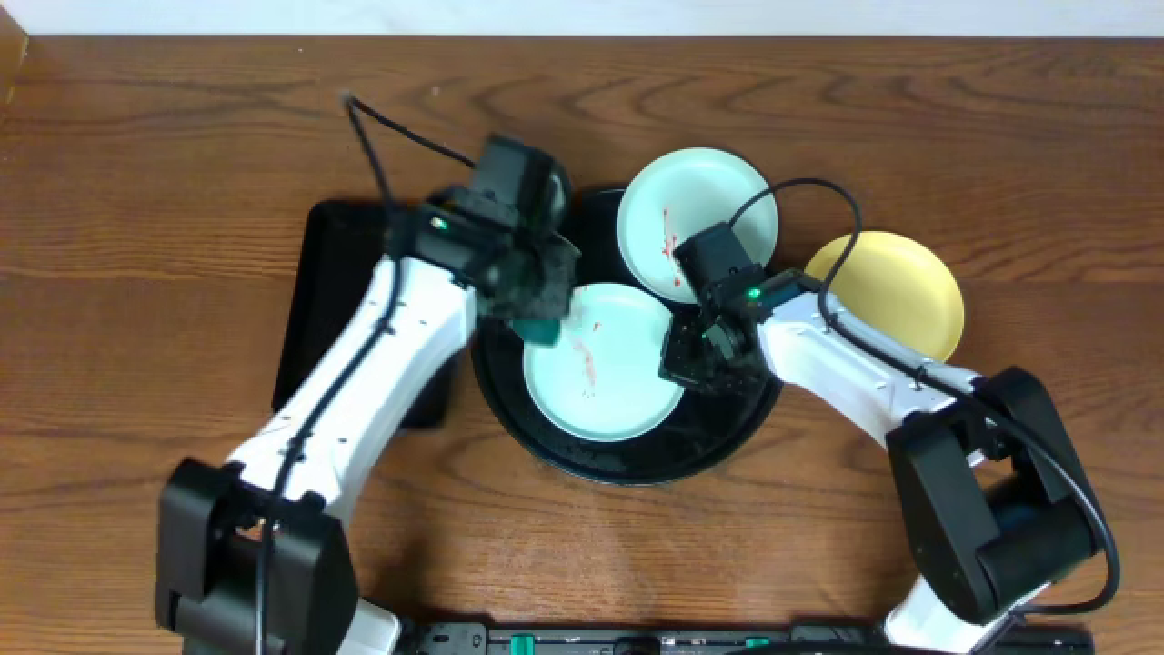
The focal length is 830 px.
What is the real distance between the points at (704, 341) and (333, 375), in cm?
41.2
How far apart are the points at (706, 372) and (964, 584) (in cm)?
37.1
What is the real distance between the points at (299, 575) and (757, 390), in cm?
53.0
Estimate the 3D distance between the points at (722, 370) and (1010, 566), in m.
0.35
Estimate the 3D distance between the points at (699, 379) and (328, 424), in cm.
44.8
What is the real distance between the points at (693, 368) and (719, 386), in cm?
3.1
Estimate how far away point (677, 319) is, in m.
0.83
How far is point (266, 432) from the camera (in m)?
0.45
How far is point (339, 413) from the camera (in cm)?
45.9
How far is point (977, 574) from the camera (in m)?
0.46
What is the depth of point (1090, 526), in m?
0.47
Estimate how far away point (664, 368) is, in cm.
82.0
